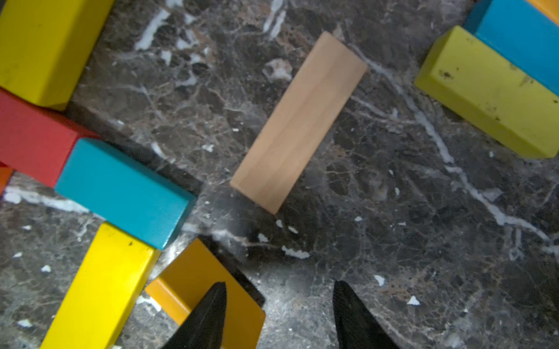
From the camera, how far is the point at (x=194, y=122) (cm)?
Answer:
11.3
Please report the distance between the lens and the point at (x=382, y=231). Use cm.
Answer:
12.6
What's the distance to the point at (x=355, y=290) from the camera position (cm)?
Answer:
12.7
Say the depth of the point at (x=297, y=63). Use cm.
Answer:
11.5
i need the depth for the point at (x=220, y=46)
Use cm.
Answer:
11.1
Please compute the straight-line distance between the point at (x=220, y=46) and the point at (x=323, y=38). Use cm.
Answer:
5.7
Please tell me the depth of the point at (x=113, y=67) as seen from the camera. Use cm.
Answer:
10.9
